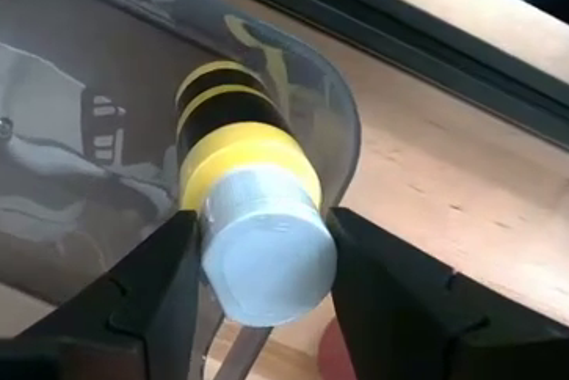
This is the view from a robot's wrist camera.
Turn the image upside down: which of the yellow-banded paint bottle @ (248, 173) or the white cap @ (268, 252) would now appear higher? the white cap
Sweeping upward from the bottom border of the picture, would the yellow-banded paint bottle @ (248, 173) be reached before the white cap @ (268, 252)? no
